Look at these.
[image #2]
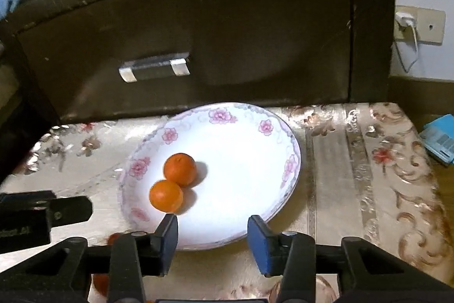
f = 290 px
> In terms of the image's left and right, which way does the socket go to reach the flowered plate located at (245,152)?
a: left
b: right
a
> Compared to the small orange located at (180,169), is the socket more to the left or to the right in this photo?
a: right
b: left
a
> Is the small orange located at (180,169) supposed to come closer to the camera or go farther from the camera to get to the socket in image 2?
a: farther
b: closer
a
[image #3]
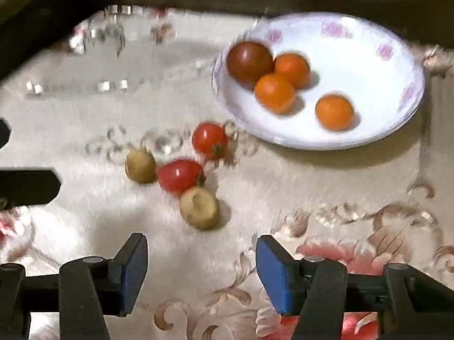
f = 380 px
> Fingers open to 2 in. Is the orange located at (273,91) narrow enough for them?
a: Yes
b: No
a
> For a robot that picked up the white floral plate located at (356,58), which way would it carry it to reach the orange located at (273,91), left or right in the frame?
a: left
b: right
a
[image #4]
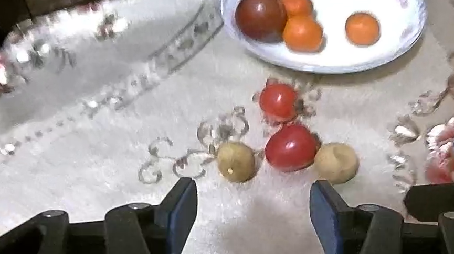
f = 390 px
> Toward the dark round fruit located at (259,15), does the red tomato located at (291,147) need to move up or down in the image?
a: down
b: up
b
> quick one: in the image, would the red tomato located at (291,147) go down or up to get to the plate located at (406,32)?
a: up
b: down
a
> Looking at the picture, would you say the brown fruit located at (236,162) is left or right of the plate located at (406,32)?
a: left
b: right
a
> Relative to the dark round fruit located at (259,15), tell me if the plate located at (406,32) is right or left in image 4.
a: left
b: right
b
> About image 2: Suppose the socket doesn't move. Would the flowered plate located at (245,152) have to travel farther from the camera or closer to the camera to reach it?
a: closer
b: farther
b
